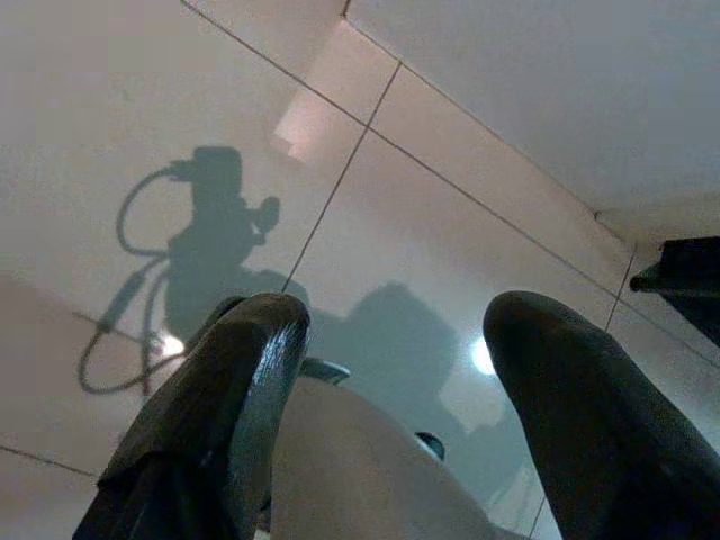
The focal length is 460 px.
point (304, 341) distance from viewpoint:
0.102 metres
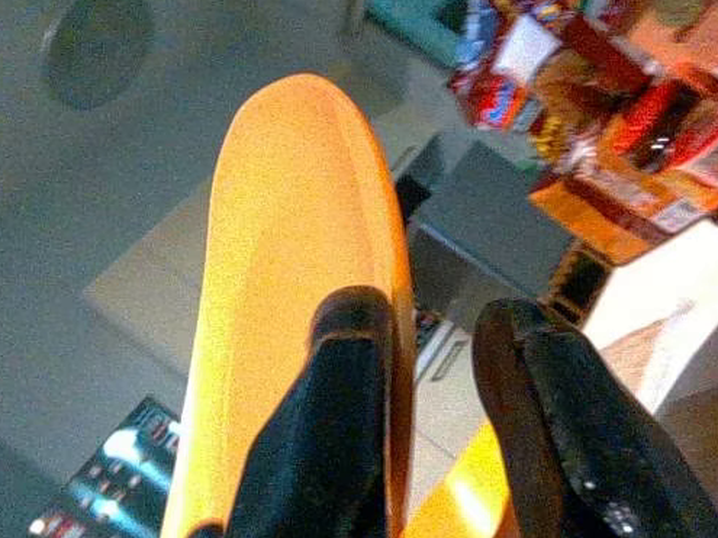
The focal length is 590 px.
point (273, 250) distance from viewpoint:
0.202 metres
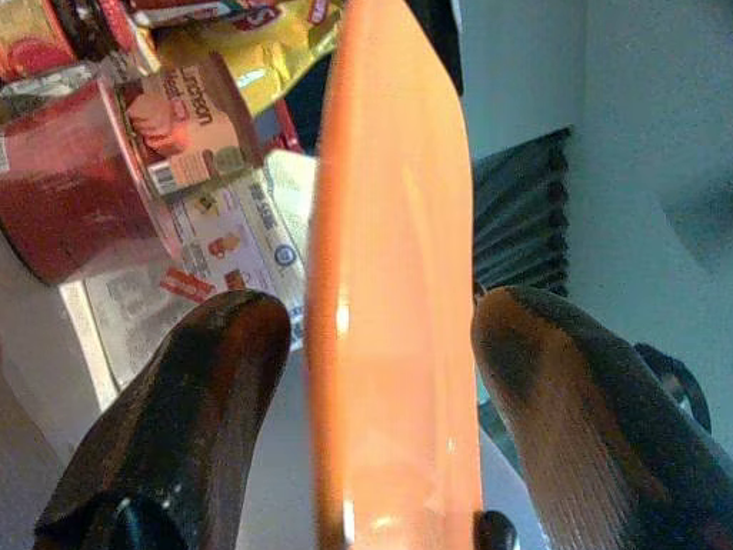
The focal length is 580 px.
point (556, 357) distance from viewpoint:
0.079 metres
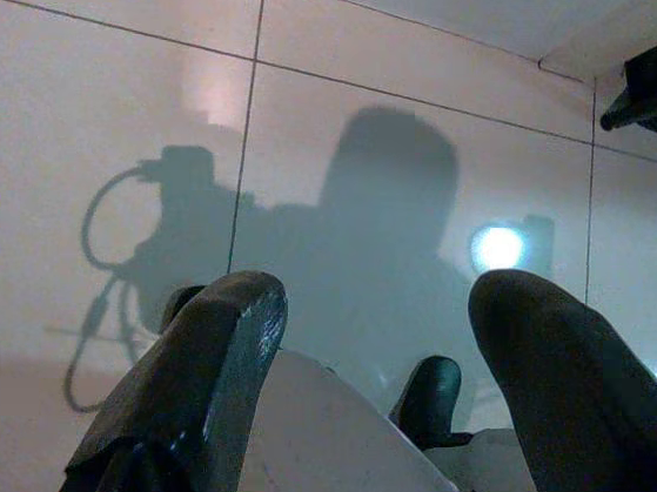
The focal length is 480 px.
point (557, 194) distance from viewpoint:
0.703 metres
